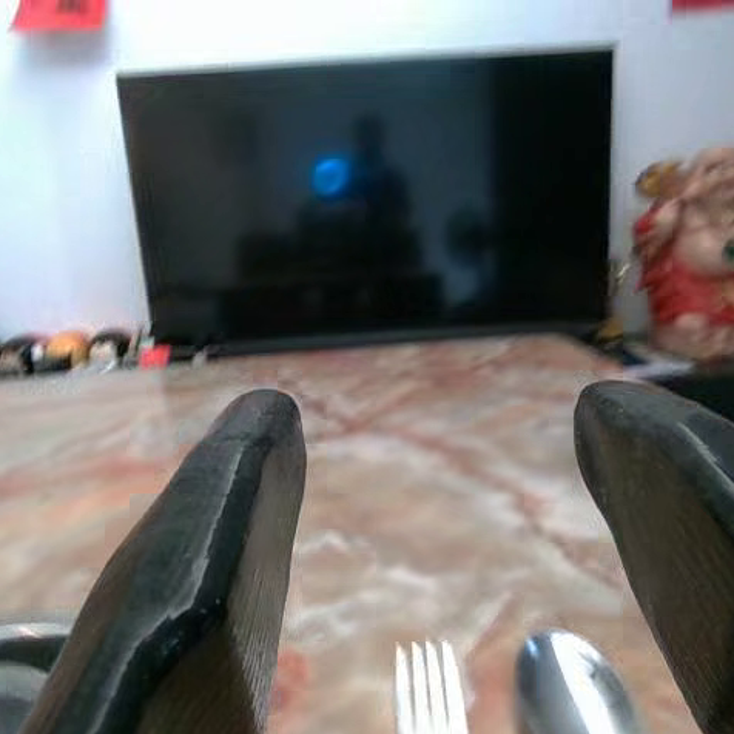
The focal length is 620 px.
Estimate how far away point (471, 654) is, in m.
0.26
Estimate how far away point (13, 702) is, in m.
0.19
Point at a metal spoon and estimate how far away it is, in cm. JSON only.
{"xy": [572, 697], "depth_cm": 21.2}
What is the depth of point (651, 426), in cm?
8.0
